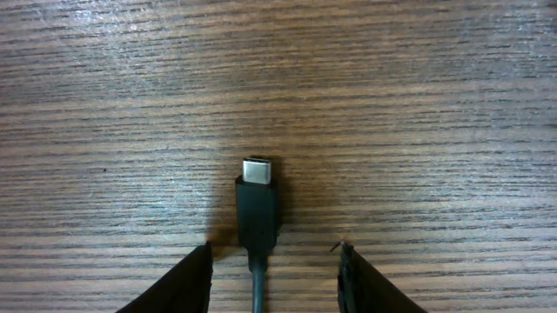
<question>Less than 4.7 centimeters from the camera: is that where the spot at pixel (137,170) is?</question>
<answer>No.</answer>
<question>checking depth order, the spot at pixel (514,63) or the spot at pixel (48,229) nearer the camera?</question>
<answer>The spot at pixel (514,63) is closer.</answer>
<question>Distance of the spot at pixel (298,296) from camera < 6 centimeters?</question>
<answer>No.</answer>
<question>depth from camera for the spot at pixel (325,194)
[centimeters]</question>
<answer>8.6 centimeters.</answer>
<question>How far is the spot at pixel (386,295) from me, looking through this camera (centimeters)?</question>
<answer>That's 6.2 centimeters.</answer>
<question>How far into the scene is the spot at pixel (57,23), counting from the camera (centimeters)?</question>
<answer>Somewhere near 7.0 centimeters.</answer>
